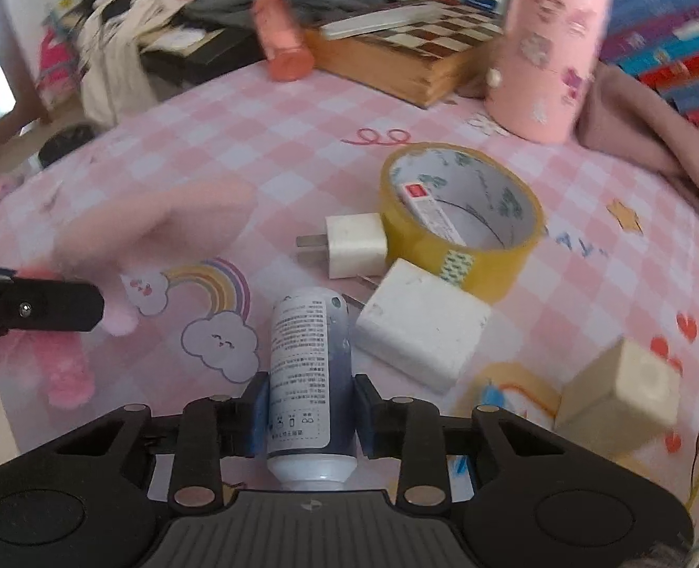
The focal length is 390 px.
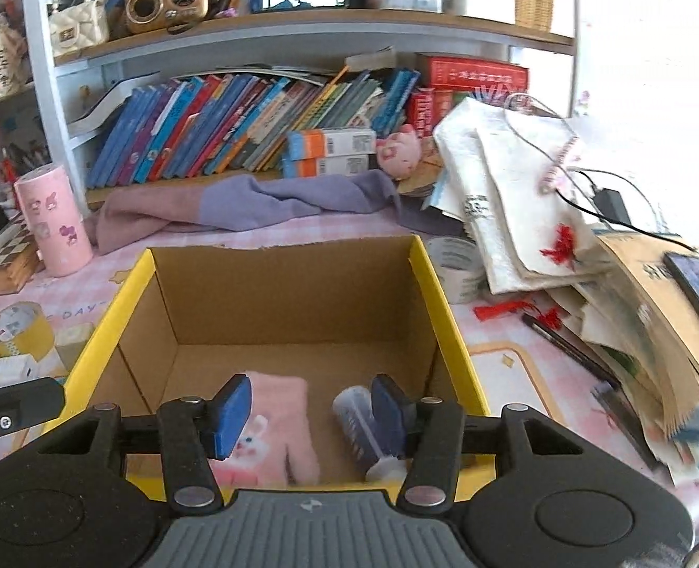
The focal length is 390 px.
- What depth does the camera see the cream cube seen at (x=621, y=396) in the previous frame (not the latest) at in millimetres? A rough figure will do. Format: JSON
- {"answer_mm": 119}
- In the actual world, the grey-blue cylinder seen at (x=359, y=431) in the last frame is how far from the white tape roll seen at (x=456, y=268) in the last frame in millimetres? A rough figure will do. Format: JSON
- {"answer_mm": 258}
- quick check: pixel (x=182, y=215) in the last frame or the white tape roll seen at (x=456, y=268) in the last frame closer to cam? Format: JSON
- {"answer": "white tape roll seen at (x=456, y=268) in the last frame"}
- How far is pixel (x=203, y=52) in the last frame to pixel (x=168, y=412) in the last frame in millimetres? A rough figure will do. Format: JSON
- {"answer_mm": 831}
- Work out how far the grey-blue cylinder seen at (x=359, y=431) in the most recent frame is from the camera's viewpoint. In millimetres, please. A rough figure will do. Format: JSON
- {"answer_mm": 269}
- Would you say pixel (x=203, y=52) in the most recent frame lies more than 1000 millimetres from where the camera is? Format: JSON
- {"answer": false}
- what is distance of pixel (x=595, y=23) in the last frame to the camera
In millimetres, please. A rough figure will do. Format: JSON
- {"answer_mm": 473}
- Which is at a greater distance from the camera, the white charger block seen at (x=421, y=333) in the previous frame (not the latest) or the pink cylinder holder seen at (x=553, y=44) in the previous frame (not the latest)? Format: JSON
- {"answer": "pink cylinder holder"}
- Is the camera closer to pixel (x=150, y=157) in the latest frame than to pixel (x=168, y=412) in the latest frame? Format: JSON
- {"answer": false}
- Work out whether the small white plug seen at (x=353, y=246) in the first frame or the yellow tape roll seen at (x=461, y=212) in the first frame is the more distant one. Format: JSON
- {"answer": "yellow tape roll"}
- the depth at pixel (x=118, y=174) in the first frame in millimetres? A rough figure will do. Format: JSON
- {"answer_mm": 254}
